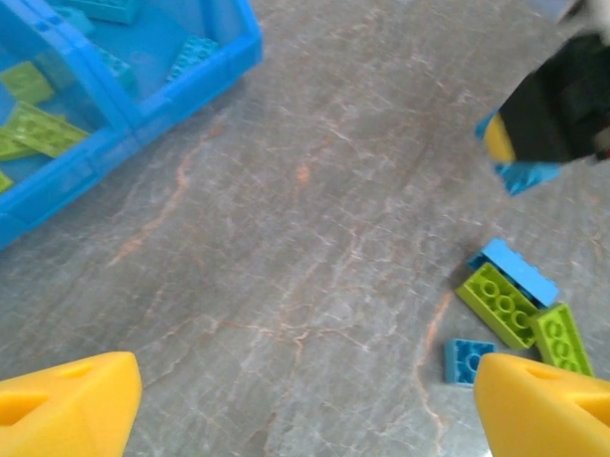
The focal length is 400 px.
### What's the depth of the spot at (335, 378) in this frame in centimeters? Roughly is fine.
Roughly 30 centimeters.

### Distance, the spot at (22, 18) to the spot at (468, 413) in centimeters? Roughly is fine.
Roughly 44 centimeters.

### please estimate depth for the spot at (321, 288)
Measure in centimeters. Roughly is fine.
Roughly 33 centimeters.

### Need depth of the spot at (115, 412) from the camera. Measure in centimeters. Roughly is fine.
Roughly 8 centimeters.

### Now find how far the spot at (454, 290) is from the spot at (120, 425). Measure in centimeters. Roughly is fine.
Roughly 30 centimeters.

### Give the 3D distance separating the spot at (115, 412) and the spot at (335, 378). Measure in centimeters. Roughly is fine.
Roughly 24 centimeters.

